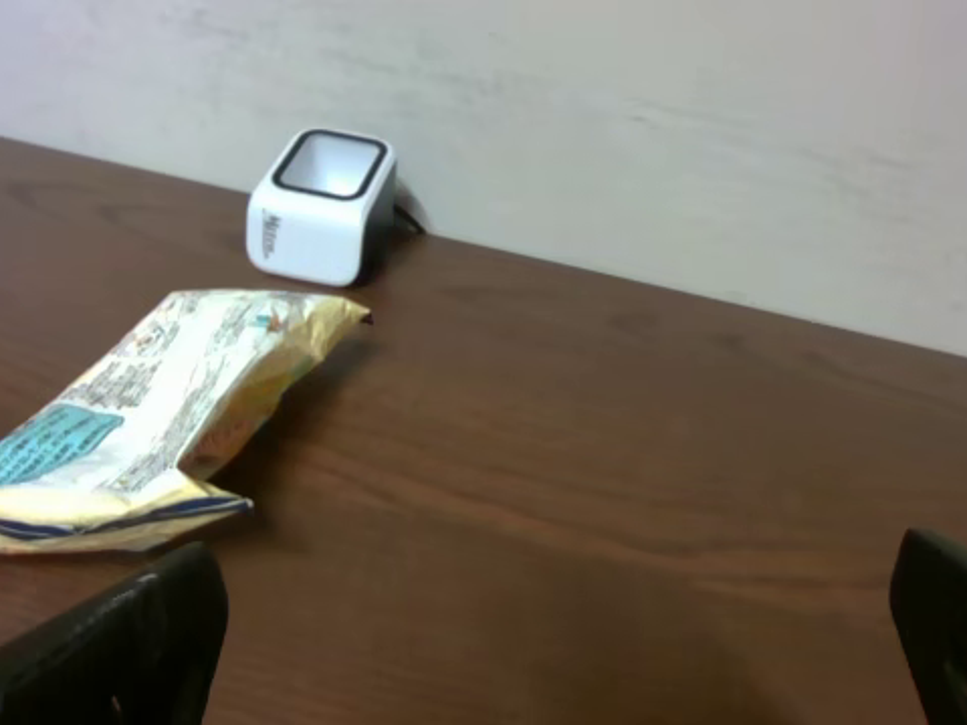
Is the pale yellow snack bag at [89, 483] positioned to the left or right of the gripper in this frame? left
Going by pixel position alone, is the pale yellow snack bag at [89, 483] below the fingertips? No.
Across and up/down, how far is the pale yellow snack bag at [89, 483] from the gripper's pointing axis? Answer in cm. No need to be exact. The gripper should go 18 cm left and 7 cm down.
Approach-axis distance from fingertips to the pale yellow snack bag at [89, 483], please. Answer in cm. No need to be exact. 13 cm forward.
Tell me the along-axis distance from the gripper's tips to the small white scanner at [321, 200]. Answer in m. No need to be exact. 0.42 m forward.
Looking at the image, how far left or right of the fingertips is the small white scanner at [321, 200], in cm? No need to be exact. 17 cm left, more or less.
